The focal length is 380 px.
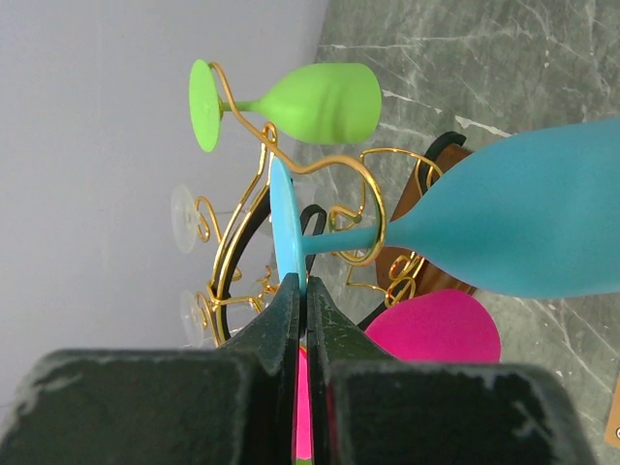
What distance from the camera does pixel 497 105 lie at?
39.2 centimetres

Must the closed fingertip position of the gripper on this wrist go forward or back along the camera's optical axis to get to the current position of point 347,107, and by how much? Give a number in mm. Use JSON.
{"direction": "forward", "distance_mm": 211}

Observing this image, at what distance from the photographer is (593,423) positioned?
0.357 m

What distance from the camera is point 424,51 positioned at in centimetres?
45.1

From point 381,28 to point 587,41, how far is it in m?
0.246

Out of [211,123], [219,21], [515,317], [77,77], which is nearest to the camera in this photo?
[211,123]

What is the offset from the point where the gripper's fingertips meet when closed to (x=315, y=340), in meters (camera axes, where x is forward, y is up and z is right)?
(-0.063, -0.005, 0.000)

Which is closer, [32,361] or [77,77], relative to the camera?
[77,77]

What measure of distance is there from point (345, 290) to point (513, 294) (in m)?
0.446

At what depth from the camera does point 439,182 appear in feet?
0.549

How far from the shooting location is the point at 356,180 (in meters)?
0.562

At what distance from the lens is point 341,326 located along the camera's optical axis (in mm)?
93

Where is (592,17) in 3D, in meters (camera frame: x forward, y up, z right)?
(0.324, 0.187, 0.244)

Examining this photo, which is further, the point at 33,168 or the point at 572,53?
the point at 33,168

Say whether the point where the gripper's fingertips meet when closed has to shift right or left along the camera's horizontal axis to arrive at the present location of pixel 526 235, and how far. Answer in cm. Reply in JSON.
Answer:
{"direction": "right", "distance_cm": 8.2}

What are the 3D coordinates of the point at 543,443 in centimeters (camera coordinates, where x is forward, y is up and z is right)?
(3.0, -1.7, 1.9)

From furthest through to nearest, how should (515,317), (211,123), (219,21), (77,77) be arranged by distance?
(219,21) → (77,77) → (515,317) → (211,123)

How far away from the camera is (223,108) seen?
0.313 meters

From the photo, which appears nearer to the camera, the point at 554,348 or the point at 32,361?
the point at 554,348

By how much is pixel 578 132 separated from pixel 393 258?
355mm

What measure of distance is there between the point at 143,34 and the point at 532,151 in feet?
1.529

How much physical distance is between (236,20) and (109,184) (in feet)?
0.921

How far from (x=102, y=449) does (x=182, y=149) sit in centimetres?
56.7

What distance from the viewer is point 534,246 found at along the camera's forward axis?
145 mm

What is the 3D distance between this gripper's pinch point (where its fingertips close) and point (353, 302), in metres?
0.459

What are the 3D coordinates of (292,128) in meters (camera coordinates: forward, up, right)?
(0.365, 0.103, -0.016)

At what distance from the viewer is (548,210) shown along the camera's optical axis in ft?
0.466
